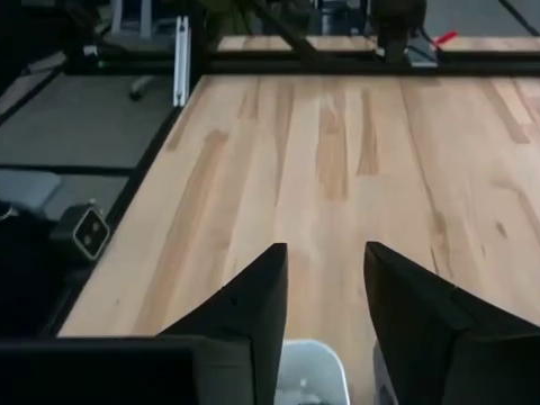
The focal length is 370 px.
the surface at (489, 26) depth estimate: 265 cm.
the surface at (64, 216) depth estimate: 39 cm.
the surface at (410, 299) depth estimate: 7 cm.
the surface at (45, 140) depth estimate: 211 cm.
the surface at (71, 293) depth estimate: 39 cm.
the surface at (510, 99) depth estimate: 58 cm.
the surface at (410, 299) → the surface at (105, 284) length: 38 cm.
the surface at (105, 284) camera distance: 39 cm.
